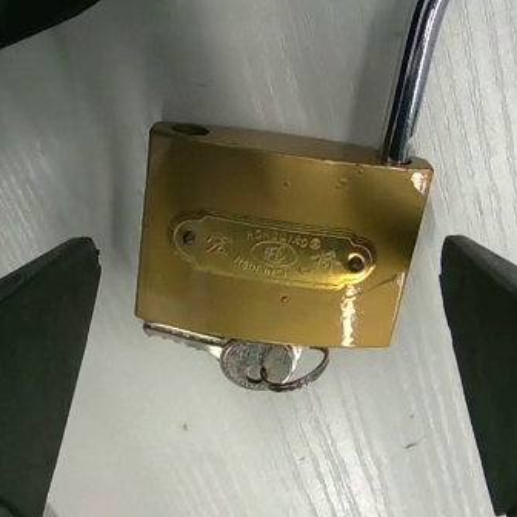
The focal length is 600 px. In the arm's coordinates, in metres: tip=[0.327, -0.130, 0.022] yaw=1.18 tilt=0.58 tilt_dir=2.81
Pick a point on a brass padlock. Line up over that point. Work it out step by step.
Brass padlock: at (274, 257)
Where the gripper would land: (266, 248)
Offset right in the image ≈ 0.002 m
Offset up in the image ≈ 0.000 m
Image right, in the arm's axes = (cos(yaw), sin(yaw)) = (cos(1.18), sin(1.18)) = (0.381, 0.925)
Image up, in the arm's axes = (-sin(yaw), cos(yaw)) = (-0.925, 0.381)
Move = offset right × image right + offset up × image up = 0.002 × (0.381, 0.925) + 0.000 × (-0.925, 0.381) = (0.001, 0.002) m
New position = tip + move = (0.327, -0.130) + (0.001, 0.002) = (0.328, -0.128) m
Distance to move = √(0.001² + 0.002²) = 0.002 m
Lined up before moving (within 0.02 m)? 0.002 < 0.02, so yes
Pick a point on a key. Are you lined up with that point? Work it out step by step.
Key: at (266, 362)
Where the gripper would land: (266, 248)
Offset right in the image ≈ -0.001 m
Offset up in the image ≈ -0.035 m
Image right, in the arm's axes = (cos(yaw), sin(yaw)) = (cos(1.18), sin(1.18)) = (0.381, 0.925)
Image up, in the arm's axes = (-sin(yaw), cos(yaw)) = (-0.925, 0.381)
Move = offset right × image right + offset up × image up = -0.001 × (0.381, 0.925) + (-0.035) × (-0.925, 0.381) = (0.032, -0.014) m
New position = tip + move = (0.327, -0.130) + (0.032, -0.014) = (0.359, -0.144) m
Distance to move = √(0.032² + (-0.014)²) = 0.035 m
Lined up (within 0.02 m)? 0.035 ≥ 0.02, so no
